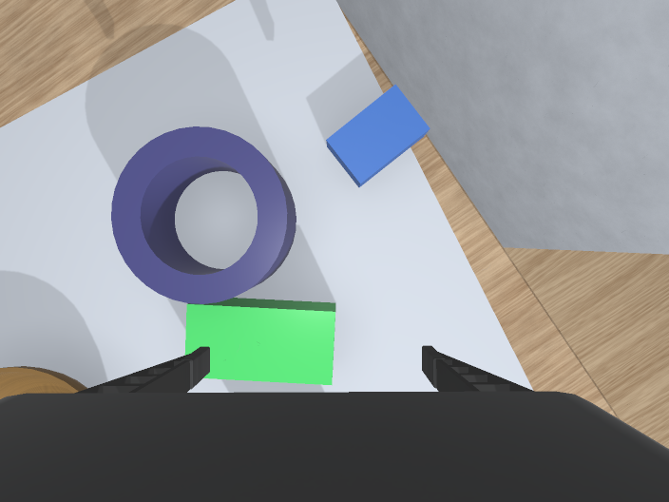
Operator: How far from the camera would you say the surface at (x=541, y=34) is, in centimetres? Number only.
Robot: 54
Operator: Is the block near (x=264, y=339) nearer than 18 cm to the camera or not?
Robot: no
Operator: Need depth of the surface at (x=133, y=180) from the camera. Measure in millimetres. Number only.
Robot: 231
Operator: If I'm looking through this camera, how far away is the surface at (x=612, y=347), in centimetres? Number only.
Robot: 118
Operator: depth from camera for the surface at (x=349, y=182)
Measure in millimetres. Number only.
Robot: 277
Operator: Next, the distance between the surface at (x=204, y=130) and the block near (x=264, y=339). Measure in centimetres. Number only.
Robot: 14
